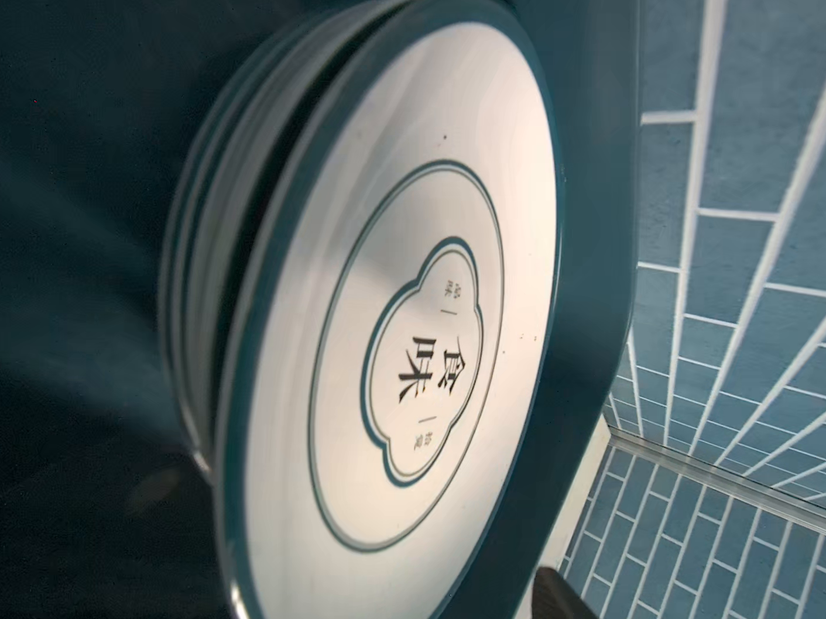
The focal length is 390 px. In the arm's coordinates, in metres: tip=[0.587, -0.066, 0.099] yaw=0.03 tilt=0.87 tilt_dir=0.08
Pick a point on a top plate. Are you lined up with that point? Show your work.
Top plate: pixel (396, 352)
Going straight down, the gripper lands at: (347, 541)
Offset right in the image ~ 0.028 m
Offset up in the image ~ 0.039 m
Image right, in the arm's axes = (cos(yaw), sin(yaw)) = (cos(0.03), sin(0.03)) = (1.000, 0.030)
Image up, in the arm's axes = (-sin(yaw), cos(yaw)) = (-0.030, 1.000)
Move = offset right * image right + offset up * image up = 0.028 * (1.000, 0.030) + 0.039 * (-0.030, 1.000) = (0.027, 0.040) m
Target = tip + move = (0.587, -0.066) + (0.027, 0.040) = (0.614, -0.026) m
Distance to move = sqrt(0.027**2 + 0.040**2) = 0.048 m
Lined up (within 0.02 m)? 0.048 >= 0.02, so no
